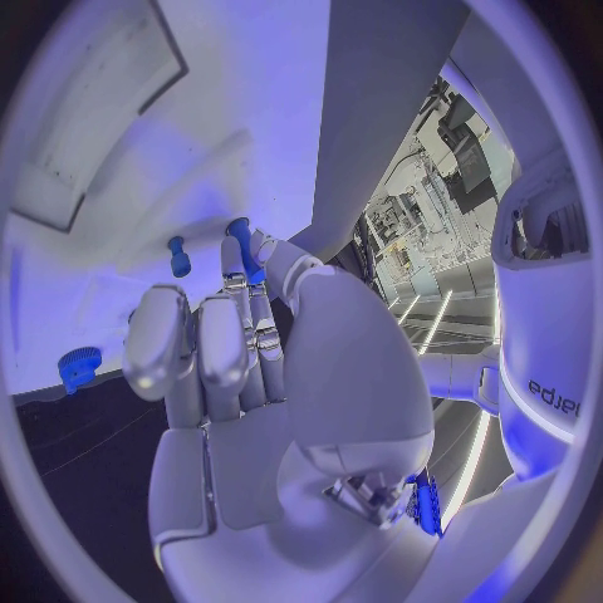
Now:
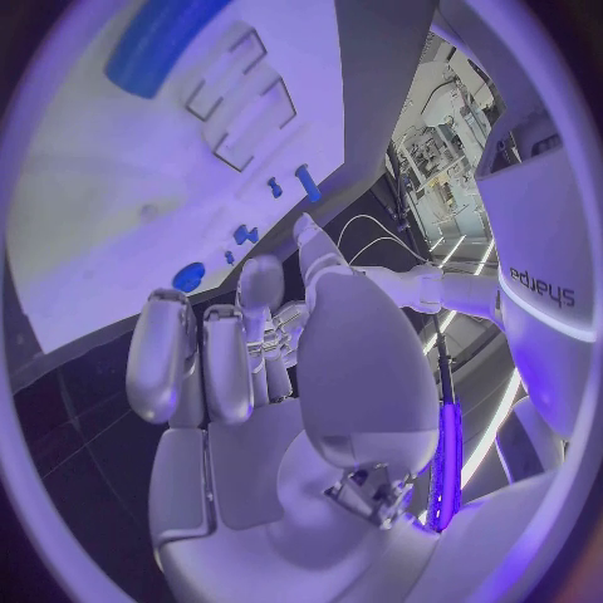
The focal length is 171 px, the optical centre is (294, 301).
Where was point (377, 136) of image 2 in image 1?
[357, 193]
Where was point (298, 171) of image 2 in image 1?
[231, 227]
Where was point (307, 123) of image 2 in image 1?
[247, 132]
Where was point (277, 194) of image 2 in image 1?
[180, 269]
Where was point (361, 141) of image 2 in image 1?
[337, 196]
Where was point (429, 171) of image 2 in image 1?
[387, 237]
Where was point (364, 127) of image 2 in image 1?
[346, 176]
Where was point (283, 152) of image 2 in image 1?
[193, 188]
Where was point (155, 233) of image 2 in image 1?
out of view
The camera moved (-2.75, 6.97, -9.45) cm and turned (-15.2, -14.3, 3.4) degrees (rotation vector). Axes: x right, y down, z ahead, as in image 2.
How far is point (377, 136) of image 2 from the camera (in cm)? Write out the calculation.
Same point in image 1: (357, 193)
Lens distortion: too large to triangulate
Estimated depth ≈ 26.0 cm
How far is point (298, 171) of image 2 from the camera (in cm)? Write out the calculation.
Same point in image 1: (231, 227)
Lens distortion: too large to triangulate
Estimated depth ≈ 21.2 cm
